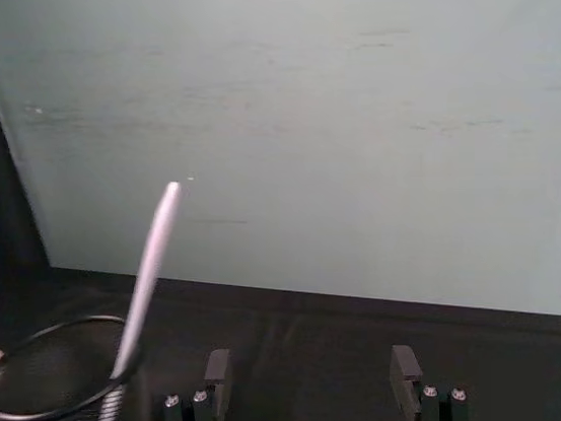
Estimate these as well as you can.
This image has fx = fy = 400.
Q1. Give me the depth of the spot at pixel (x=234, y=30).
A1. about 67.8 cm

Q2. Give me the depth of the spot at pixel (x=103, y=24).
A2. about 72.8 cm

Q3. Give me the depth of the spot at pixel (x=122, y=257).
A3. about 93.2 cm

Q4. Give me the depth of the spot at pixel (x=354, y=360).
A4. about 36.7 cm

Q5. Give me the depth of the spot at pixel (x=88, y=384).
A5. about 28.6 cm

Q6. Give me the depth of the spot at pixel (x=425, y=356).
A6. about 36.9 cm

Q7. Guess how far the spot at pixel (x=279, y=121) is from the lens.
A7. about 71.8 cm

